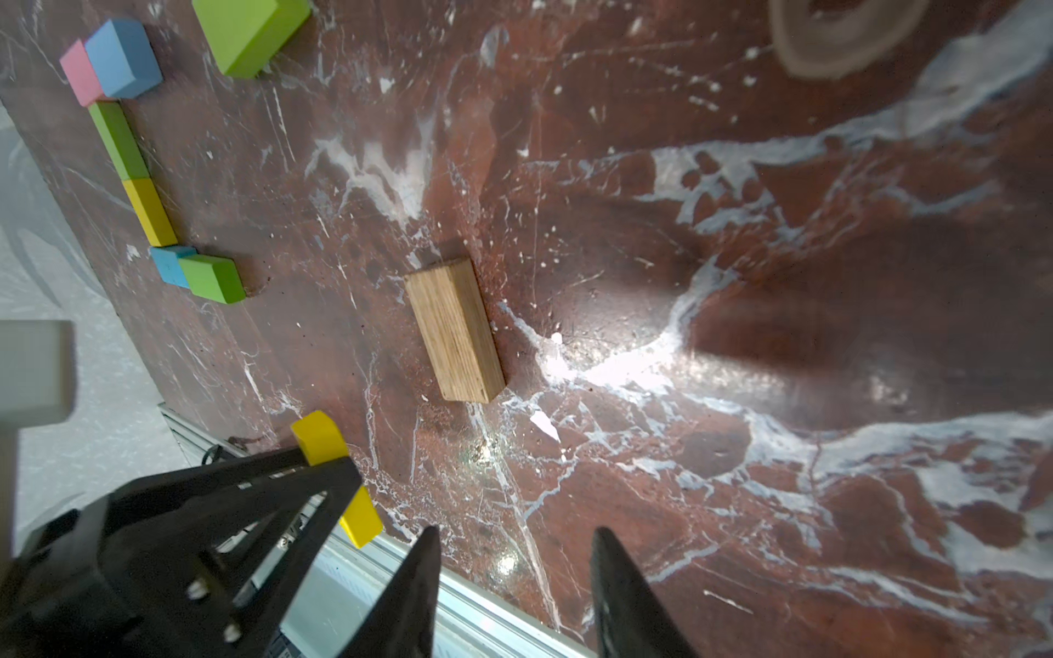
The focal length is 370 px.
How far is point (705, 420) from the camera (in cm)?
13.1
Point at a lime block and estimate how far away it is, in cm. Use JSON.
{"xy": [250, 30], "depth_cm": 15.7}
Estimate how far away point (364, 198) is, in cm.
18.0
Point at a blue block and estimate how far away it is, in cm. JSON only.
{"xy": [122, 56], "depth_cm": 22.3}
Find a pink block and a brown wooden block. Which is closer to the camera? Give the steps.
Pink block: pixel (79, 74), depth ≈ 26.4 cm
Brown wooden block: pixel (456, 331), depth ≈ 16.0 cm
Compare the depths: 16.0 < 26.4
Closer: brown wooden block
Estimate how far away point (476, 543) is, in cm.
24.4
